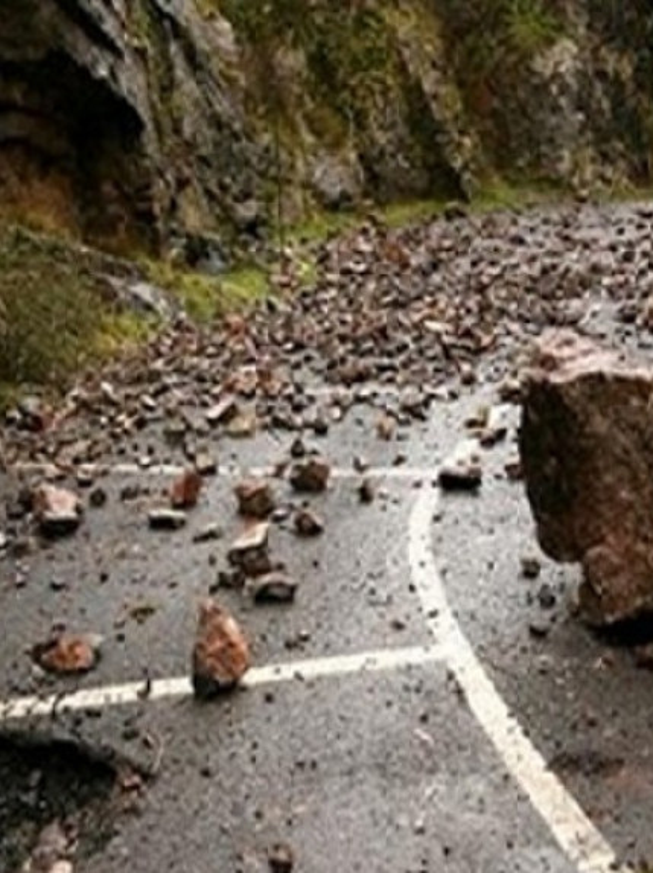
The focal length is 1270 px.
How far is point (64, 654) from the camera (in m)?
5.680
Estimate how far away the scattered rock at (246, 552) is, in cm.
657.8
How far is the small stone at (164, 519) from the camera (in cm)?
737.5
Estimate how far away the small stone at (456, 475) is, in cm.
768.8
